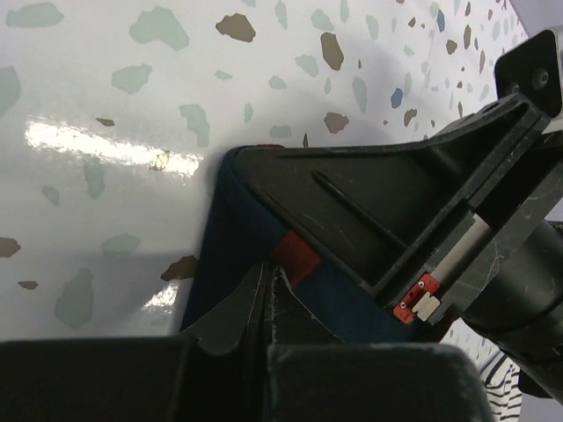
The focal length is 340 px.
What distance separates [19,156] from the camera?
10.6cm

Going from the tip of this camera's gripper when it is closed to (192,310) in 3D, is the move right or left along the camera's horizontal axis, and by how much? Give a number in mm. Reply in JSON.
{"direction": "left", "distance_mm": 34}

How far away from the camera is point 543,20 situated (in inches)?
15.64

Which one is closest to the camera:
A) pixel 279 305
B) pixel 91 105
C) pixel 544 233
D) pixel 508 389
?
pixel 279 305

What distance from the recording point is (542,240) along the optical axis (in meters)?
0.137

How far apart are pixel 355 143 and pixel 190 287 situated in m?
0.131

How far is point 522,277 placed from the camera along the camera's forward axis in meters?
0.134

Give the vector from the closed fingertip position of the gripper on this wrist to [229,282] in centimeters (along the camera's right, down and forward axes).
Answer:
(-1.9, 0.7, 1.0)

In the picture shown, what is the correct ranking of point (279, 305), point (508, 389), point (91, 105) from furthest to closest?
point (508, 389) → point (91, 105) → point (279, 305)

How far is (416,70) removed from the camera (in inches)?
9.70

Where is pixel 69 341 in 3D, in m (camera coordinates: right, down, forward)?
(-0.021, 0.013, 0.033)

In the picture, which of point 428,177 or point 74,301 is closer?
point 74,301

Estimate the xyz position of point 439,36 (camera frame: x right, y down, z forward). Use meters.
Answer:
(0.117, -0.136, 0.260)

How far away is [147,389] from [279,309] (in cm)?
6.4

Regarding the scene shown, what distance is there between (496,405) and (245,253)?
0.573 m

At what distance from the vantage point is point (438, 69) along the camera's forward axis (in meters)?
0.268

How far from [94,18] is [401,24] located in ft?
0.624

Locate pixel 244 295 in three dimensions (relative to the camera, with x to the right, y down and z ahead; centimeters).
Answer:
(-1.3, 2.4, 10.2)

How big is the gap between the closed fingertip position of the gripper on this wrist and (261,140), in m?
0.063

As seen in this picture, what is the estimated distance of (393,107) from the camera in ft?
0.772

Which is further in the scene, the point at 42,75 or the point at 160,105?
the point at 160,105

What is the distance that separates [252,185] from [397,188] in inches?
2.41

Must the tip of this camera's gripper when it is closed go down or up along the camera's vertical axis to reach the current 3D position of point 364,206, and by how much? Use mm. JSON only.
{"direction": "up", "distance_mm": 28}

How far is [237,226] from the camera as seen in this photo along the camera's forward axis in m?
0.158

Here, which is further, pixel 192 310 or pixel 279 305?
pixel 192 310

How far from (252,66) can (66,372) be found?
14.9 centimetres

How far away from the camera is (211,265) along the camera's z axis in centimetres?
15.5
